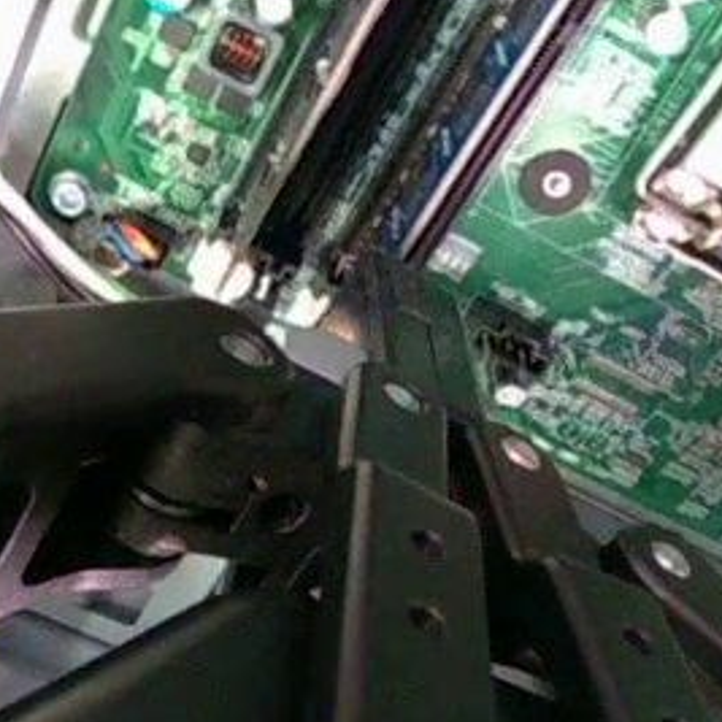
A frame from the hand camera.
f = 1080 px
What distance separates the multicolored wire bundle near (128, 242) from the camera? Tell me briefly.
190mm or so.
